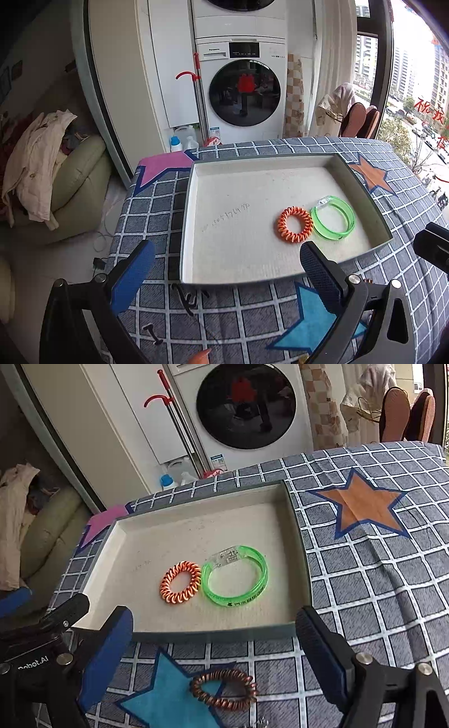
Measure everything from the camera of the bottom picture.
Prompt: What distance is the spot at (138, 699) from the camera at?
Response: 20.0 cm.

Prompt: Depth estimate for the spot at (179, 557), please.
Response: 32.3 cm.

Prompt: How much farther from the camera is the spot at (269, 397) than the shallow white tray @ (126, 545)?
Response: 61.4 cm.

